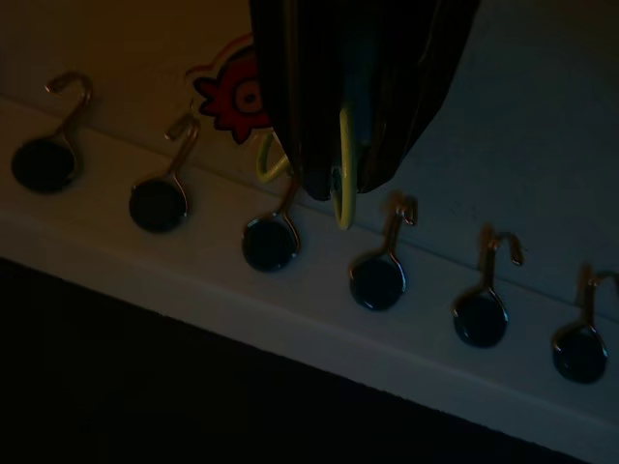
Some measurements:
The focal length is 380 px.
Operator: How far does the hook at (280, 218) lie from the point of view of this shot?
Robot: 13 centimetres
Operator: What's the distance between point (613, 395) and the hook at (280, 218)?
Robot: 14 centimetres
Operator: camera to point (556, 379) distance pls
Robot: 14 centimetres
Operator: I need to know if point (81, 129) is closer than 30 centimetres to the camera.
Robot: yes
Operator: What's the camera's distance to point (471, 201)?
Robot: 14 centimetres
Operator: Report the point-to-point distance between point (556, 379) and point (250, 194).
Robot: 13 centimetres
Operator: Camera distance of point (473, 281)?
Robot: 14 centimetres
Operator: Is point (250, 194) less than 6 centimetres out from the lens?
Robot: no
